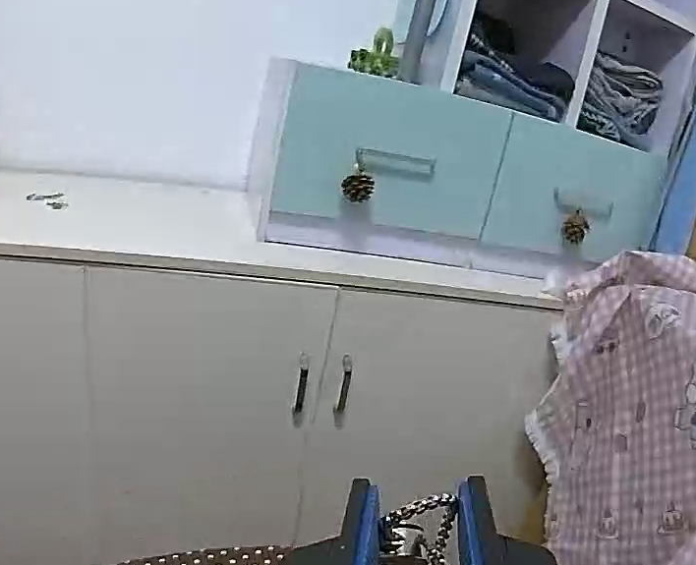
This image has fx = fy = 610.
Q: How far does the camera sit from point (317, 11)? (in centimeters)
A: Maybe 118.2 cm.
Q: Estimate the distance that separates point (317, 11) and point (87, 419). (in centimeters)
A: 89.2 cm
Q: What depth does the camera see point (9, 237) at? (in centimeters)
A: I'd say 79.6 cm.
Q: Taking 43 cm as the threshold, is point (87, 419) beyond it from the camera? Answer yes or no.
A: Yes
